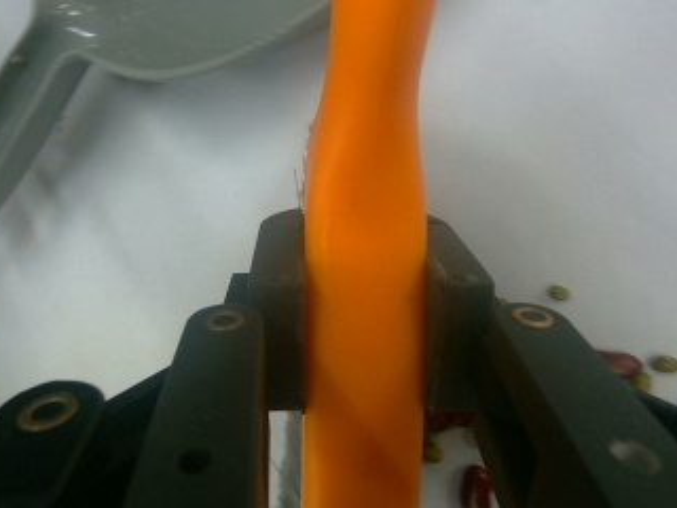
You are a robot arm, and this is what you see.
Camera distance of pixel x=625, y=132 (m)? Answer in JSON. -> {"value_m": 0.120}
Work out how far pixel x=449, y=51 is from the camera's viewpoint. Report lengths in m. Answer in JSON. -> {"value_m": 0.138}
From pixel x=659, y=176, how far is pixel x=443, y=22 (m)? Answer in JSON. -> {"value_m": 0.073}
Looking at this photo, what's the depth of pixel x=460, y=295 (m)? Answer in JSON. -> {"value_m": 0.067}
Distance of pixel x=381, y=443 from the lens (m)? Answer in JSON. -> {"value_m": 0.074}
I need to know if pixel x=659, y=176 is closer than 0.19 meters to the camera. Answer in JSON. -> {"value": true}
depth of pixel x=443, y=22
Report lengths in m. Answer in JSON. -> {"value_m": 0.138}
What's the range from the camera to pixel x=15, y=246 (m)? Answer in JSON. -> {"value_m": 0.216}
